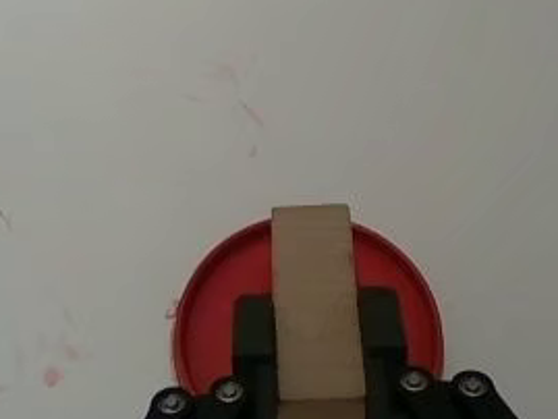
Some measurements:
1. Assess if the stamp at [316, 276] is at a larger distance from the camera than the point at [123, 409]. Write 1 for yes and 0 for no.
0
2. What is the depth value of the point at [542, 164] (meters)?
~0.263 meters.
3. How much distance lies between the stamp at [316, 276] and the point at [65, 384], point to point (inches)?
~3.5 inches.
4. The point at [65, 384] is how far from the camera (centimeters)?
~22.5 centimeters.
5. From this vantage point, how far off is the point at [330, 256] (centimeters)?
~17.4 centimeters.
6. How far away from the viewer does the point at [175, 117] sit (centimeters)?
~26.8 centimeters.
